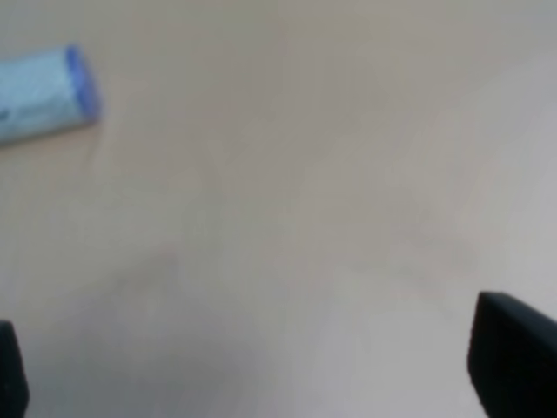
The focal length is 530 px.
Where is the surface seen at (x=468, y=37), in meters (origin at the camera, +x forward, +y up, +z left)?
(0.537, 0.182, -0.184)

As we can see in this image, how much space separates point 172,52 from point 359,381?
35.9 centimetres

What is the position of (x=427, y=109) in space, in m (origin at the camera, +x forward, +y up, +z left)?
(0.491, 0.101, -0.132)

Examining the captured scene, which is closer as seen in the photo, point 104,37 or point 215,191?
point 215,191

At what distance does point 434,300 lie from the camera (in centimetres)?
39.6

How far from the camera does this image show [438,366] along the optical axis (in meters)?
0.371

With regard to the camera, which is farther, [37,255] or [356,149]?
[356,149]

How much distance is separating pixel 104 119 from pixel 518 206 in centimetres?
36.6

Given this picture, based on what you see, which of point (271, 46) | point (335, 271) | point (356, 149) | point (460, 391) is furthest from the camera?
point (271, 46)

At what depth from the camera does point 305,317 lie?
1.280 ft

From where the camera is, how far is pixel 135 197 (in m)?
0.446

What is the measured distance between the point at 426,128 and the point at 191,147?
0.691ft

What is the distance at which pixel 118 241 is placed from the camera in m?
0.425

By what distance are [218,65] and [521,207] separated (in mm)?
305

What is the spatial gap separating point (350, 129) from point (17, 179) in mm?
290

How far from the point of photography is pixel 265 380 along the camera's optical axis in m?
0.368

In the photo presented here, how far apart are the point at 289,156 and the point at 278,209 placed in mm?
55

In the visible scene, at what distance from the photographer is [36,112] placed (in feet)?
1.488

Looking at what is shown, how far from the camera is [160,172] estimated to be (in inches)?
18.05

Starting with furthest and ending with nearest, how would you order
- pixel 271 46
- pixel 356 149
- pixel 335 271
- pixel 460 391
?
pixel 271 46, pixel 356 149, pixel 335 271, pixel 460 391

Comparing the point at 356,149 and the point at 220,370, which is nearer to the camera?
the point at 220,370

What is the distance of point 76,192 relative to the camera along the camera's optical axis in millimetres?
450

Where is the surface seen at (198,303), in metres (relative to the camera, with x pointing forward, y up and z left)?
(0.397, -0.062, 0.063)
